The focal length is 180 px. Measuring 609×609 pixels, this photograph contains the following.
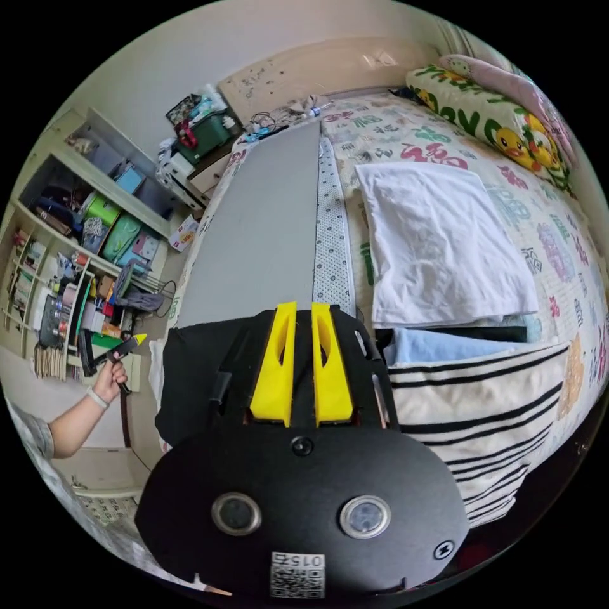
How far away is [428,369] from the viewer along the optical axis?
19.4 cm

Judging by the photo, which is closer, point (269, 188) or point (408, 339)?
point (408, 339)

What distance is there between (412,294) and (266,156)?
103.2cm

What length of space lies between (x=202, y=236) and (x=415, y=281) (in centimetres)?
87.7

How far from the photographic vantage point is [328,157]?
553 millimetres

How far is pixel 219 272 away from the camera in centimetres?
54.4

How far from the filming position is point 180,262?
176.3 cm

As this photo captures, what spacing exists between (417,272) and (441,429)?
260 millimetres

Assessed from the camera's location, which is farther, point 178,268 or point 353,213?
point 178,268

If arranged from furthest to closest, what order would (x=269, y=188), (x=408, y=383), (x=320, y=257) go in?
(x=269, y=188) > (x=320, y=257) > (x=408, y=383)

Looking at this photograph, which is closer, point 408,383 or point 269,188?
point 408,383

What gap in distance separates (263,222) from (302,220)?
0.487 ft

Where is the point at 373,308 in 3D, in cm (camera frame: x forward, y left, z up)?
(31.0, -12.4, 0.5)

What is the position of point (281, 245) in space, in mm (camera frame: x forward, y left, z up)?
(471, 64, 179)

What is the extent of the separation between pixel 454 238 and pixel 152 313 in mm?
2578

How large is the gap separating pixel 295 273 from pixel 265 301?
0.328ft

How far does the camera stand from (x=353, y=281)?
0.378 metres

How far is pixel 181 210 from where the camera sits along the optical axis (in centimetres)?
214.8

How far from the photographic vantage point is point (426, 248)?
0.932ft

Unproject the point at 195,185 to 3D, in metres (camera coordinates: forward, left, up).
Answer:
(1.359, 1.113, 1.274)

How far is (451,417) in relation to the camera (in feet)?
0.492

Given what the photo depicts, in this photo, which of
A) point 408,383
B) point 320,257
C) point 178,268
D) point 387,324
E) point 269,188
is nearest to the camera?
point 408,383

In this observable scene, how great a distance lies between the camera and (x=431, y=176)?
0.988 feet
